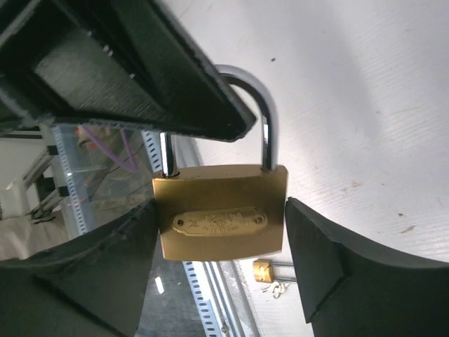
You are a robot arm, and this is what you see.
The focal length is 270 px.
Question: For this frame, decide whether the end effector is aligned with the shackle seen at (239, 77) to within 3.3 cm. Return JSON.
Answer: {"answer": false}

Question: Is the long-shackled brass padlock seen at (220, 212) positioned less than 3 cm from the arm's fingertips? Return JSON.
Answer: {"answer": true}

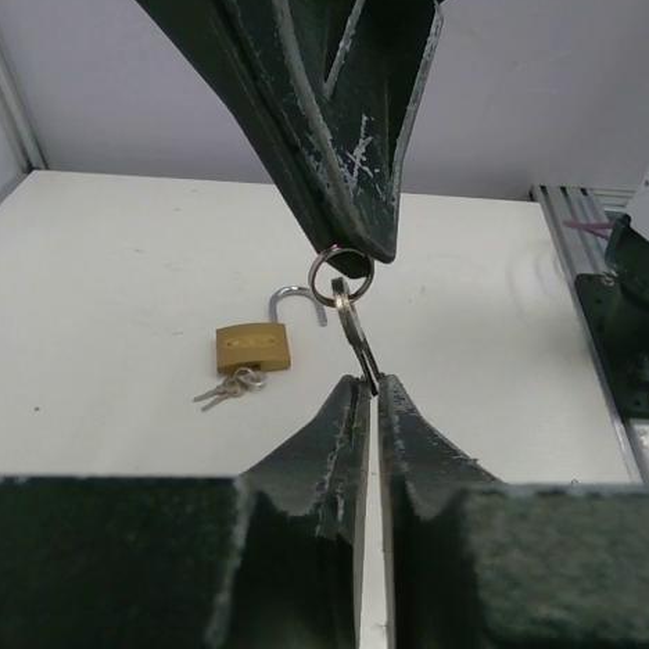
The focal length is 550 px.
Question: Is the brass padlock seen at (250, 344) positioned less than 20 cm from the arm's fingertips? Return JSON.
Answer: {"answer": false}

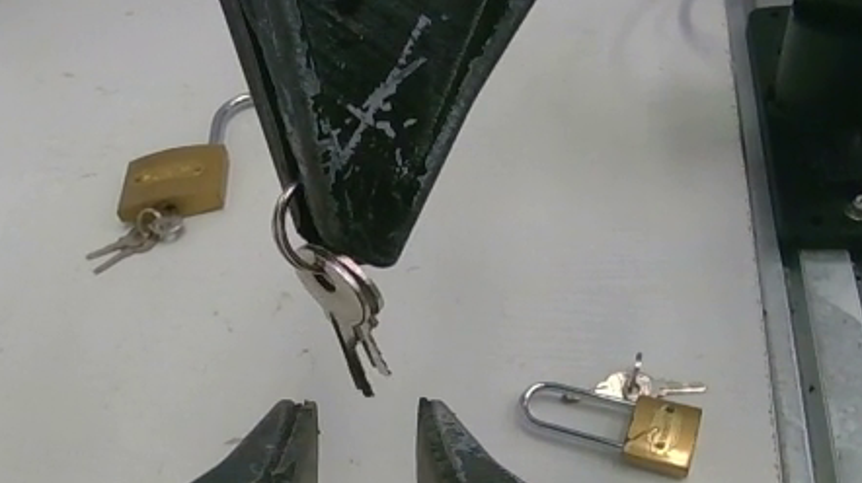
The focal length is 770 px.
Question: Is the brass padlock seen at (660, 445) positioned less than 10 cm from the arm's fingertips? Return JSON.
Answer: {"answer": false}

